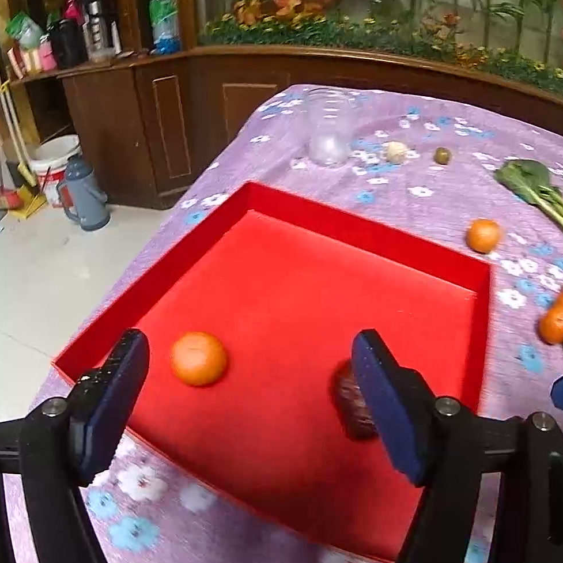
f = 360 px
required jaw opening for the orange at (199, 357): 3.4 centimetres.
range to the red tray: 28.9 centimetres.
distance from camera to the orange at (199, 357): 19.7 centimetres.
